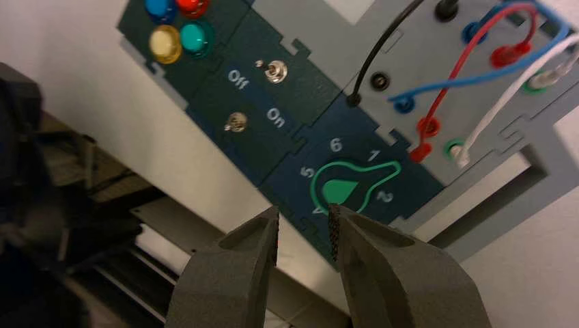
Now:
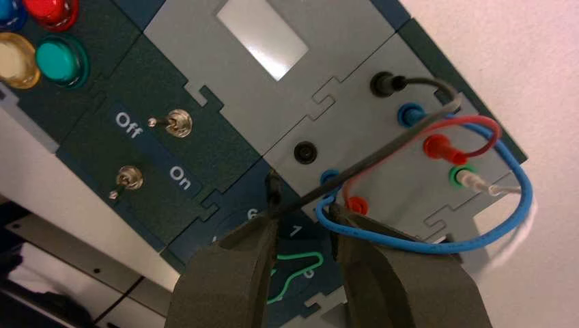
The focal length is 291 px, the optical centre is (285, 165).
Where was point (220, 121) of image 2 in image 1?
[307, 66]
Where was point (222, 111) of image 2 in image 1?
[309, 57]
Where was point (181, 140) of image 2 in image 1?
[277, 85]
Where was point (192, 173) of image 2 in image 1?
[285, 112]
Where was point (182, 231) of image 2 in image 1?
[276, 166]
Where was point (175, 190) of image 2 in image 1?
[271, 129]
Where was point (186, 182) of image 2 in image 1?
[280, 120]
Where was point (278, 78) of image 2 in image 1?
[354, 23]
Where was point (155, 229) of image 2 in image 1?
[254, 165]
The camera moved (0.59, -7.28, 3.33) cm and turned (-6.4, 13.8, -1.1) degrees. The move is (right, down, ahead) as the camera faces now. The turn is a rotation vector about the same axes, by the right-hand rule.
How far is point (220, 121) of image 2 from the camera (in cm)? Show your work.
Same point in image 1: (307, 66)
Lens distortion: small
Without the rotation = (307, 66) rotated by (6.4, -13.8, 1.1) degrees = (238, 27)
Shift in y = 27 - 121 = -94 px
Pixels from centre = 27 - 165 = -138 px
Depth = (focal length * move down - pixels from centre * move ahead) / shift = (291 * (-7.28) - (-138) * 3.33) / (-94) = (-2118.48 - (-459.54)) / (-94) = -1658.94 / (-94) = 17.6 cm
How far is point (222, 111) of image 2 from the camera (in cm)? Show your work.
Same point in image 1: (309, 57)
Lens distortion: small
Without the rotation = (309, 57) rotated by (6.4, -13.8, 1.1) degrees = (240, 17)
Shift in y = 17 - 111 = -94 px
Pixels from centre = 17 - 165 = -148 px
Depth = (focal length * move down - pixels from centre * move ahead) / shift = (291 * (-7.28) - (-148) * 3.33) / (-94) = (-2118.48 - (-492.84)) / (-94) = -1625.64 / (-94) = 17.3 cm
